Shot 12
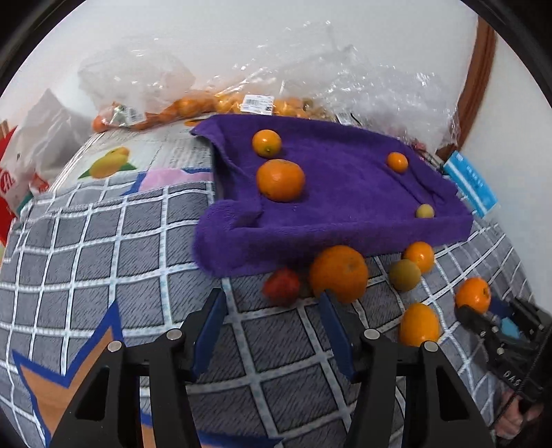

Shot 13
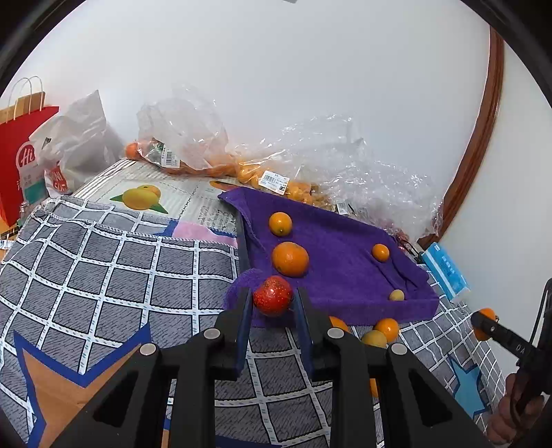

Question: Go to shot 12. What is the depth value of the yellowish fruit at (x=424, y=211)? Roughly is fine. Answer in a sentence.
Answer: In camera coordinates, the yellowish fruit at (x=424, y=211) has a depth of 20 centimetres.

